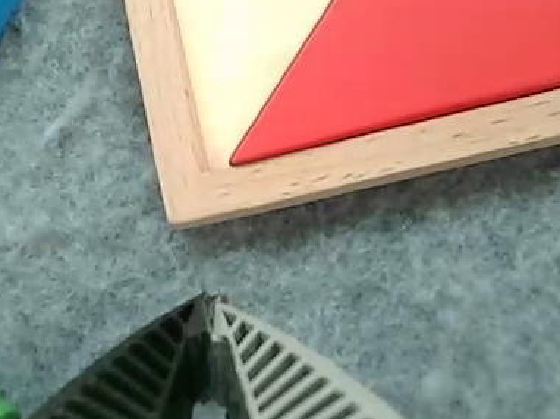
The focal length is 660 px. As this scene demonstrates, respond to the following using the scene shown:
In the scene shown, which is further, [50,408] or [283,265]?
[283,265]

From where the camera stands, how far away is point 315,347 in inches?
5.29

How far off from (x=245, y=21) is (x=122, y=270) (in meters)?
0.061

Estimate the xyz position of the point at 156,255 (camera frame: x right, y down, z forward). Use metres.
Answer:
(-0.027, 0.010, 0.141)

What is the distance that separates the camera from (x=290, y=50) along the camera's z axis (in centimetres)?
14.4

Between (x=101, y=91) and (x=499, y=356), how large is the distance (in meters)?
0.101

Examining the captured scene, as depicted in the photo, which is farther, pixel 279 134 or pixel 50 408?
pixel 279 134

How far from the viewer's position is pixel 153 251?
14.1 centimetres

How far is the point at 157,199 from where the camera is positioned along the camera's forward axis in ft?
0.470

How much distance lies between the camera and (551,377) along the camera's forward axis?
12.9 cm

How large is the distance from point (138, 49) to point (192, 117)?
0.020m

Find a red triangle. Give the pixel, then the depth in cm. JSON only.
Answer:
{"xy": [453, 30], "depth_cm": 13.4}

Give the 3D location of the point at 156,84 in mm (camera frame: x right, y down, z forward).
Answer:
(-26, -27, 140)

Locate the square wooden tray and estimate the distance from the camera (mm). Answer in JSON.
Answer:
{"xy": [163, 87], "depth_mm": 139}

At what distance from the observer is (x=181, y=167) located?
13.5 centimetres

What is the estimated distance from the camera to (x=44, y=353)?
0.460 feet

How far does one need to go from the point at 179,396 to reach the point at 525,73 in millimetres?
88

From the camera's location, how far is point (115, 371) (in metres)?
0.103

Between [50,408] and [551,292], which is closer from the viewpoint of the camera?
[50,408]
